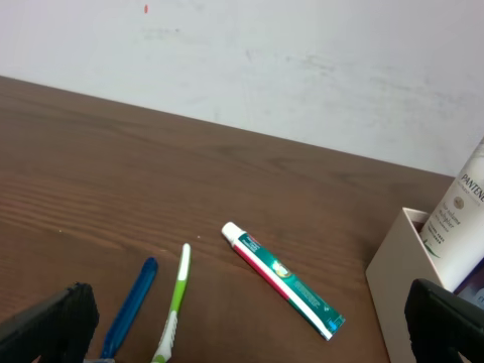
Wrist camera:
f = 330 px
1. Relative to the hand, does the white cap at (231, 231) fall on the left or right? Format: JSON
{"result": "left"}
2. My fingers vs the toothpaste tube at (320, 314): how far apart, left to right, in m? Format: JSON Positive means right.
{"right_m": 0.067}
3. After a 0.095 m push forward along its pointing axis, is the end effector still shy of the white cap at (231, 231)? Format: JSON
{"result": true}
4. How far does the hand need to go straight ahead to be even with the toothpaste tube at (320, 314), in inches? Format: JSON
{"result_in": 5.3}
